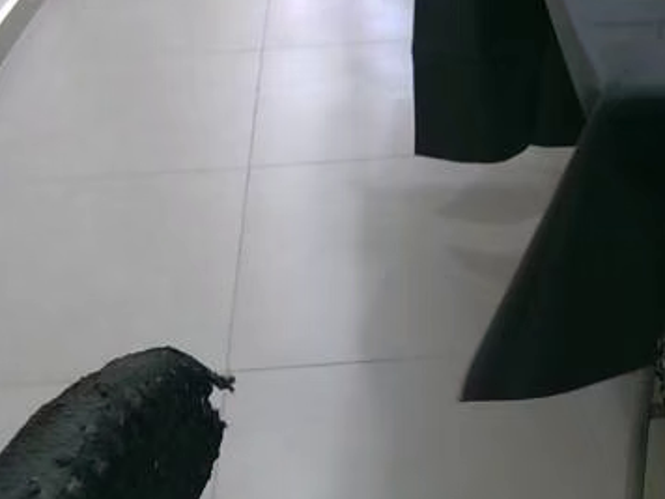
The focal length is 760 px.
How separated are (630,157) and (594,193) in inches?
0.70

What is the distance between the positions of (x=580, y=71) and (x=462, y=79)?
2.425 ft

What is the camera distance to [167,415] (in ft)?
0.285

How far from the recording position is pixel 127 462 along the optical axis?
0.250 feet

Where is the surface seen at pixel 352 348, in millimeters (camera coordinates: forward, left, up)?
(1139, -31, -151)

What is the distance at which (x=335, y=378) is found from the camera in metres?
1.093

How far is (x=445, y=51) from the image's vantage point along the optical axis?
1.018 metres

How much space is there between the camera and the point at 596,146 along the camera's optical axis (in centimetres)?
27.6

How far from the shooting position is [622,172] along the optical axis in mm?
274

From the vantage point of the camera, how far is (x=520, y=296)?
30.7 cm

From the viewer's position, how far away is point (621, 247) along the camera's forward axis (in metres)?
0.284

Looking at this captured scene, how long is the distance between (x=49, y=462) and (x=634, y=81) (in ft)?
0.849

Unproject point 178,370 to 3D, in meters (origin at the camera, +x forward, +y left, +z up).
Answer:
(0.093, 0.018, -0.015)

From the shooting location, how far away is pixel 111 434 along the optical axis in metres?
0.076

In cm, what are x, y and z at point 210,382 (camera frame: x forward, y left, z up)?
(10.1, 1.6, -1.8)
